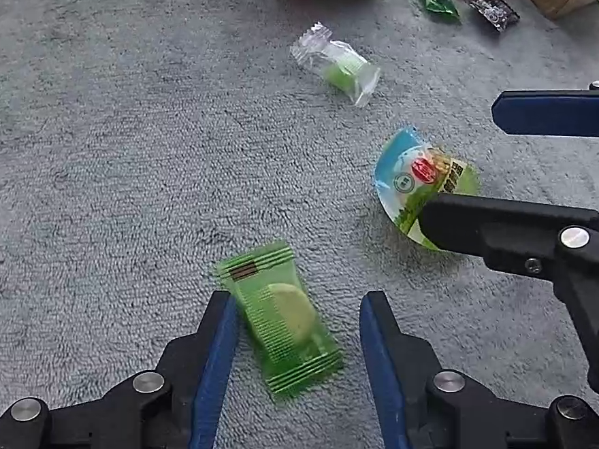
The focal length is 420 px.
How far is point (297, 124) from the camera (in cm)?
15.7
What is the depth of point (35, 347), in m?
0.10
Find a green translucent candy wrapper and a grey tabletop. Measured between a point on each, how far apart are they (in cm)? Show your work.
Green translucent candy wrapper: at (281, 320), depth ≈ 12.3 cm
Grey tabletop: at (1, 150), depth ≈ 12.5 cm
Offset across the image ≈ 11.7 cm
Depth offset = 12.5 − 12.3 = 0.2 cm
Distance = √(offset across the image² + depth offset²) = √(11.7² + 0.2²) = 11.7 cm
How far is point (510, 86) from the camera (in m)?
0.20
